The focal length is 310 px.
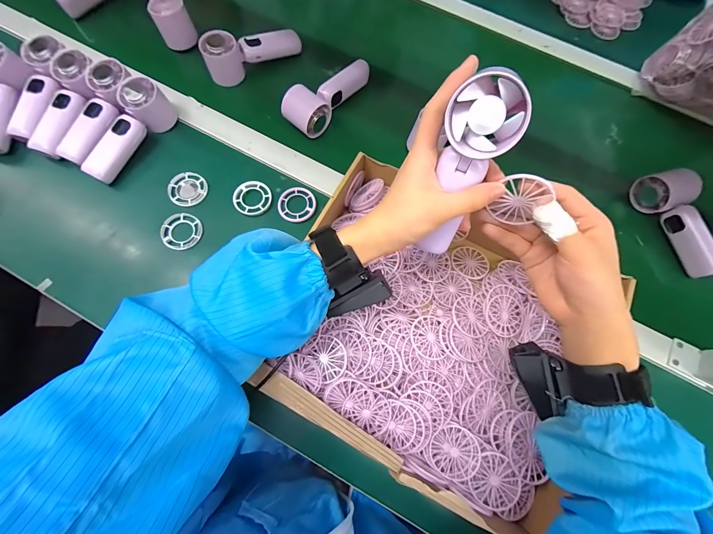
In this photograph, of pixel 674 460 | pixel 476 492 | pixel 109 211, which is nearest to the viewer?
pixel 674 460

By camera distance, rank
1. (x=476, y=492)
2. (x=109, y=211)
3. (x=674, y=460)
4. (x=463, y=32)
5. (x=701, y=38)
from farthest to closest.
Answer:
1. (x=463, y=32)
2. (x=701, y=38)
3. (x=109, y=211)
4. (x=476, y=492)
5. (x=674, y=460)

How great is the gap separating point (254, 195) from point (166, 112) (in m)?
0.188

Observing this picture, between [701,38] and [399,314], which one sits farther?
[701,38]

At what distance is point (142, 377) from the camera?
0.740 feet

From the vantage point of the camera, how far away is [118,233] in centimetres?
42.5

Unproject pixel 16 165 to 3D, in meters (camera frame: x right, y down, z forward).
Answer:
(-0.489, -0.146, 0.447)

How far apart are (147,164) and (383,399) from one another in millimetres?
466

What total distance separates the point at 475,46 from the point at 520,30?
0.350 metres

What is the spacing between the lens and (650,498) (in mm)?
214

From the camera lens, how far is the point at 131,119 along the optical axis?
17.53 inches

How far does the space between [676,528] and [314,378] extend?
30.1 centimetres

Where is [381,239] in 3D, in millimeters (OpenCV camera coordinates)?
(21, -24, 268)

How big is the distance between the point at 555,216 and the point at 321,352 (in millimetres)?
257

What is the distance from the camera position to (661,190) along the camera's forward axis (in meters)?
0.432

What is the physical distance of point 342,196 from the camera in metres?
0.384

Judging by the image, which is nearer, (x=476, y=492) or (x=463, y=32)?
(x=476, y=492)

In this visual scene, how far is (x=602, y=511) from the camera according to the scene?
23.5 centimetres

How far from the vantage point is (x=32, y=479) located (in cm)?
16.7

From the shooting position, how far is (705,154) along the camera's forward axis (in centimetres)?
55.8

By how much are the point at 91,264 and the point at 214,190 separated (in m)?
0.187

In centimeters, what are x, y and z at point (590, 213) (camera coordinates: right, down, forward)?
(19.0, -4.4, 25.3)

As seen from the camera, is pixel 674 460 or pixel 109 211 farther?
pixel 109 211
